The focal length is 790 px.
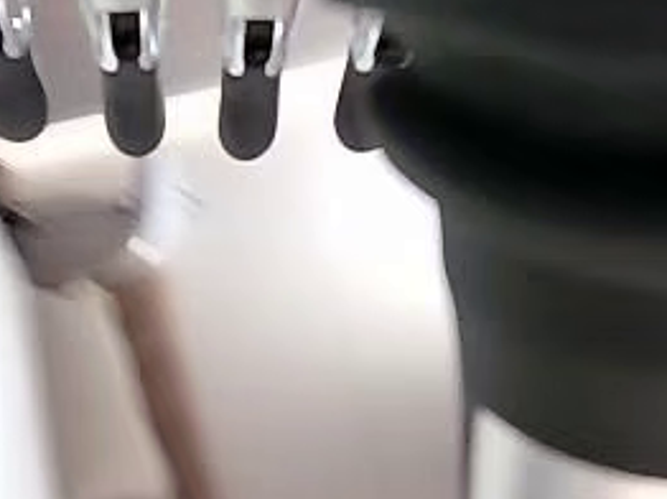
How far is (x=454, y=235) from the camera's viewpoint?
8.3 centimetres

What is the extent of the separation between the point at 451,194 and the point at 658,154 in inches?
0.68

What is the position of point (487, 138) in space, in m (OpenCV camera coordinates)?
(0.013, -0.009, 0.076)

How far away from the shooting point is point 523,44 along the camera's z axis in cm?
6.8

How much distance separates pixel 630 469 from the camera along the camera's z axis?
8.3 cm

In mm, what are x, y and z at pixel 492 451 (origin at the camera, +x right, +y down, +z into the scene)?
(18, 24, 93)

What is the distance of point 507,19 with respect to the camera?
0.067 m

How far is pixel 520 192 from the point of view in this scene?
0.074 m

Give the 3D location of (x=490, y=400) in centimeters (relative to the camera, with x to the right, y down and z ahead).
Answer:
(1.7, 1.7, 9.0)

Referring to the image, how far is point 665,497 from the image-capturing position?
0.083 m

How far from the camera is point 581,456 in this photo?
0.085m

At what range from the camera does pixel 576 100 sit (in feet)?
0.230

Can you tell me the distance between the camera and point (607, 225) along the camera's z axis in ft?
0.232
